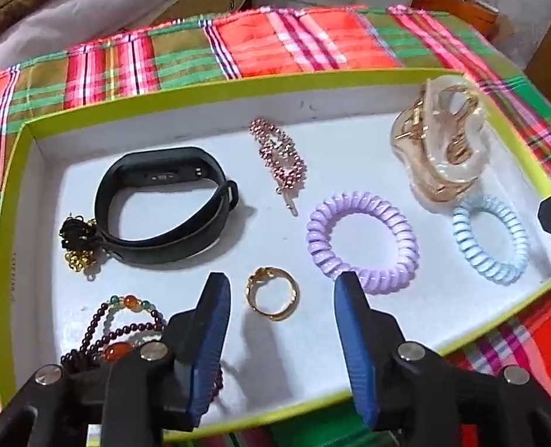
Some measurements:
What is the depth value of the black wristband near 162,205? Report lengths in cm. roughly 16.8 cm
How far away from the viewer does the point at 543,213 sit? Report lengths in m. roughly 0.140 m
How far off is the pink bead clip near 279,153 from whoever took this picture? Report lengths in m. roughly 0.191 m
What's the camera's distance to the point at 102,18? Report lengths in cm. roughly 38.1 cm
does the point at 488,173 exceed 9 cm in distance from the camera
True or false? true
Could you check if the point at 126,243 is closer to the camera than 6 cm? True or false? false
